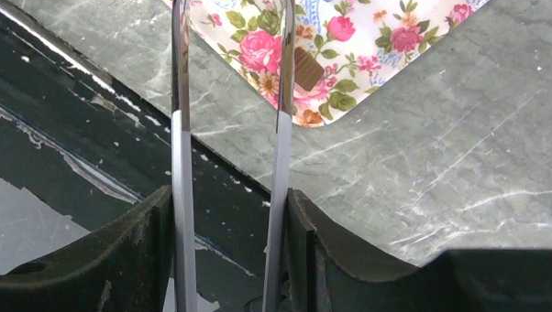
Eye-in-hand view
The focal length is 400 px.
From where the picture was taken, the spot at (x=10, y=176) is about 27.9 centimetres away.
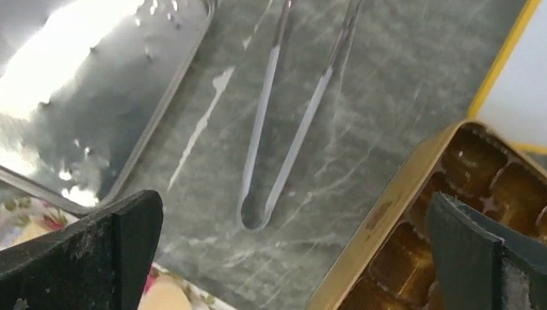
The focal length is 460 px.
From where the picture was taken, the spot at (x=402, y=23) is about 38.2 centimetres away.
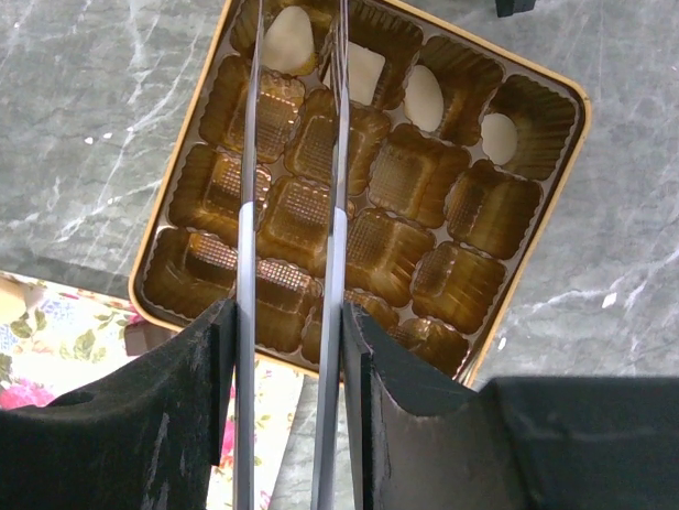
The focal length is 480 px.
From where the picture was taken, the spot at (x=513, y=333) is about 31.5 centimetres away.
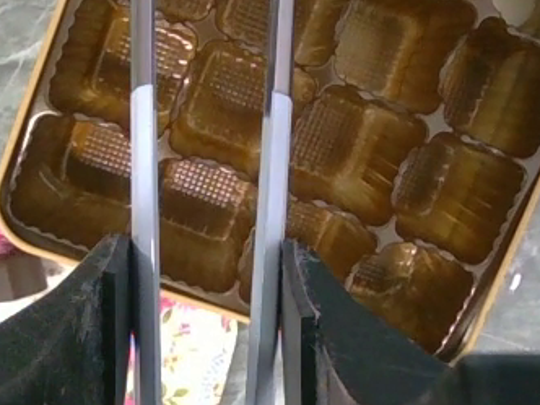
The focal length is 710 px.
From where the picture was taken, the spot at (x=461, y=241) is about 26.9 centimetres away.
